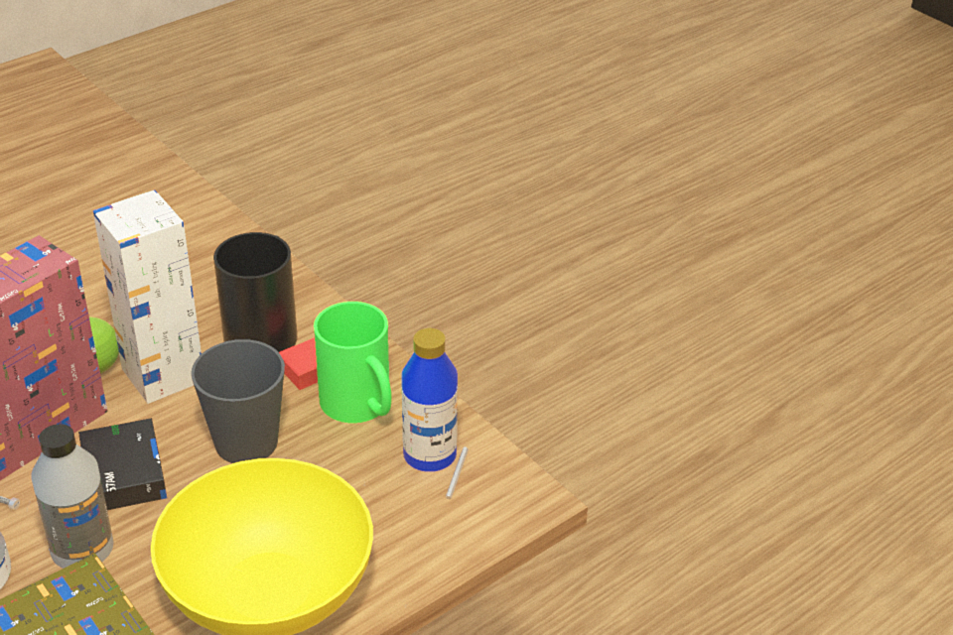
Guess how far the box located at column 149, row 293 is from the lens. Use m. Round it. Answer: Roughly 1.4 m.
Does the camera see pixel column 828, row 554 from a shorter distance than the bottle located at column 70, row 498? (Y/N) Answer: N.
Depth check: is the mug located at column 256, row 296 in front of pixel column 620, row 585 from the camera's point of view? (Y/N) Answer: Y.
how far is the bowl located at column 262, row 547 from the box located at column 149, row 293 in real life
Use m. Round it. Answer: Roughly 0.3 m.
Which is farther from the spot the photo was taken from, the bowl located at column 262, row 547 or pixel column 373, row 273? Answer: Pixel column 373, row 273.
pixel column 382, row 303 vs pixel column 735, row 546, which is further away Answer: Pixel column 382, row 303.
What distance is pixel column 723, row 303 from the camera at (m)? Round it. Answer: Roughly 3.0 m.
